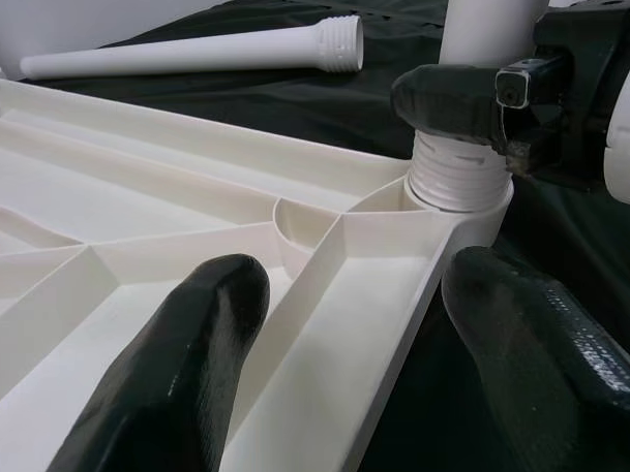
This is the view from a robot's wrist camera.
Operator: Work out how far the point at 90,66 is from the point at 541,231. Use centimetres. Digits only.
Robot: 47.3
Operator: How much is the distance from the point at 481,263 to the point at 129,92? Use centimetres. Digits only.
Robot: 44.6
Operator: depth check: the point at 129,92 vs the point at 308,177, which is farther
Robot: point at 129,92
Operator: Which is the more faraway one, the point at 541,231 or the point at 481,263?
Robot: point at 541,231
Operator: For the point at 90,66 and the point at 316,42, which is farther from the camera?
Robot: point at 90,66
